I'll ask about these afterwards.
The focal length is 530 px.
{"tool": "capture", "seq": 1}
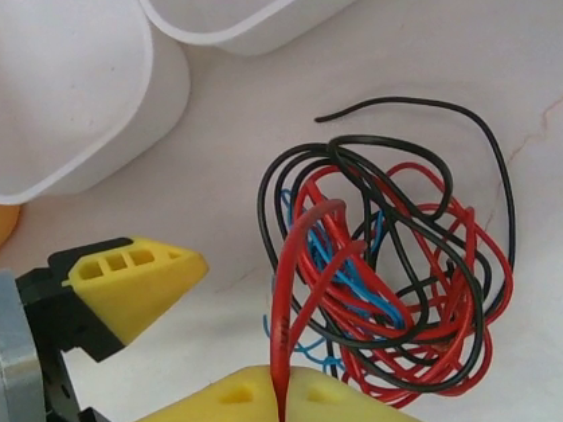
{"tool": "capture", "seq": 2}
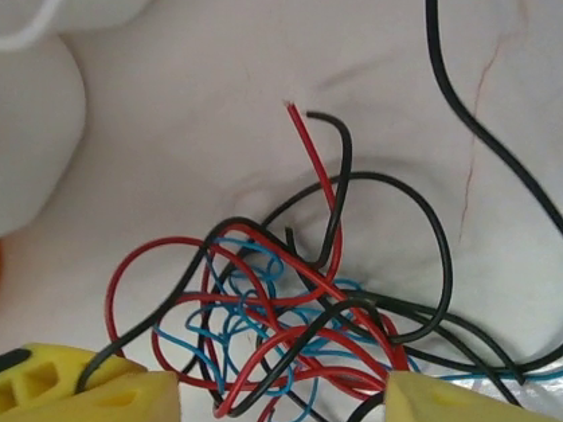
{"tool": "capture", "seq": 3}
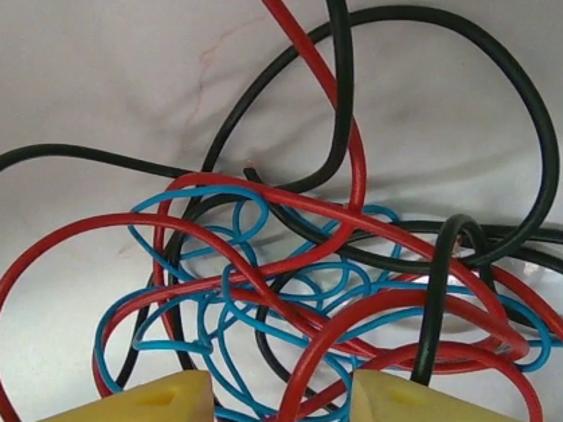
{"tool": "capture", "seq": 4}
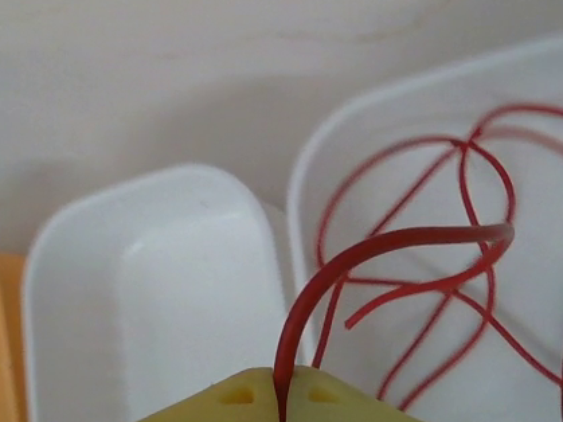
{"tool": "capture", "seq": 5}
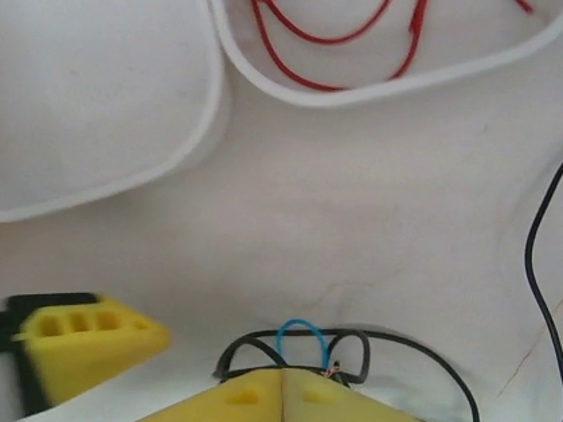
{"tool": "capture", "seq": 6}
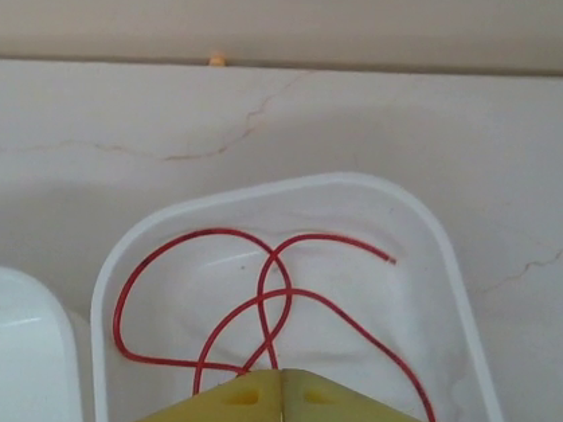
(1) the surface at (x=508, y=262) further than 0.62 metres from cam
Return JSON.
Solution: {"answer": false}
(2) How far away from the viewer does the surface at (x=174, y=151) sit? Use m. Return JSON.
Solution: {"answer_m": 0.327}
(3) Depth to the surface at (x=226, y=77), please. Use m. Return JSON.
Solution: {"answer_m": 0.341}
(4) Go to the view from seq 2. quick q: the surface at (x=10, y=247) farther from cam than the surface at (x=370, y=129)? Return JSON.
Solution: {"answer": true}
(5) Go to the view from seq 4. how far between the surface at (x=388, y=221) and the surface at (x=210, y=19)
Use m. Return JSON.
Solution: {"answer_m": 0.181}
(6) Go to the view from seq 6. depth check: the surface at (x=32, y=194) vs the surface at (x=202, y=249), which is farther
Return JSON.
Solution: {"answer": "surface at (x=32, y=194)"}
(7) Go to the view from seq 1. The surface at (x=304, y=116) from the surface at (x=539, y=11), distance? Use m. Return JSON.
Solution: {"answer_m": 0.139}
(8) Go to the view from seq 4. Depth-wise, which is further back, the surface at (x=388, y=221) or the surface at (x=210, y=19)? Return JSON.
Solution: {"answer": "surface at (x=210, y=19)"}
